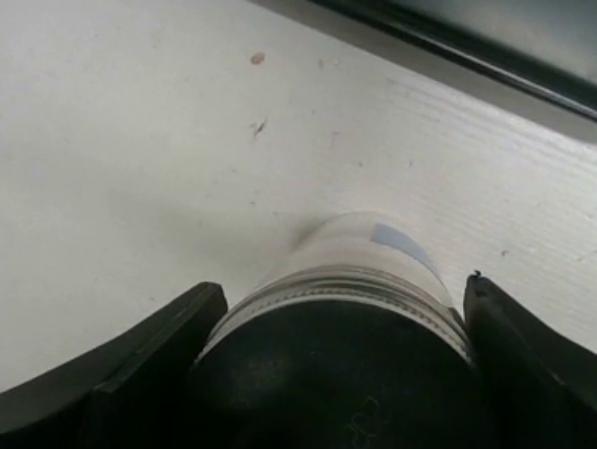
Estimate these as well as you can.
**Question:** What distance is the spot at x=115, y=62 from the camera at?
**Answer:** About 256 mm

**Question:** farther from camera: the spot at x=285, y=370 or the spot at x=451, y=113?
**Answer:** The spot at x=451, y=113

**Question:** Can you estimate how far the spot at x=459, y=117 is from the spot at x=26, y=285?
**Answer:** About 190 mm

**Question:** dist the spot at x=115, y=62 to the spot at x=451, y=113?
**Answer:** About 135 mm

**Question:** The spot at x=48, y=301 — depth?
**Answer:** About 271 mm

